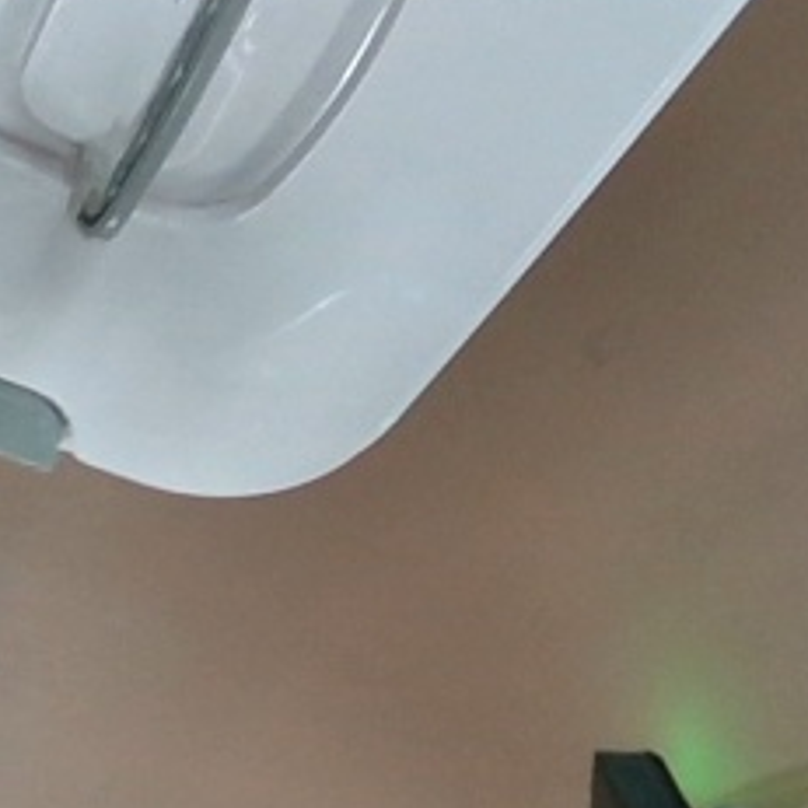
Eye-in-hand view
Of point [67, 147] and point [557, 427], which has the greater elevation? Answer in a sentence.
It's point [67, 147].
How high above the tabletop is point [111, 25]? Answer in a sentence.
It's 15.3 centimeters up.
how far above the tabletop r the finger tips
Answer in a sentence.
The drop is 35.0 centimeters.
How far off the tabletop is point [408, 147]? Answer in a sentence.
It's 15.3 centimeters up.
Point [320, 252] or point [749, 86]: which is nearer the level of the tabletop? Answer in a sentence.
It's point [749, 86].
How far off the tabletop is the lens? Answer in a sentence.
The camera is at 43.3 centimeters.
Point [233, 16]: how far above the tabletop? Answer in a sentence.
Its height is 16.4 centimeters.
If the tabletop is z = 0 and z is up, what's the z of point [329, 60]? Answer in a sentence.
Its height is 15.4 centimeters.
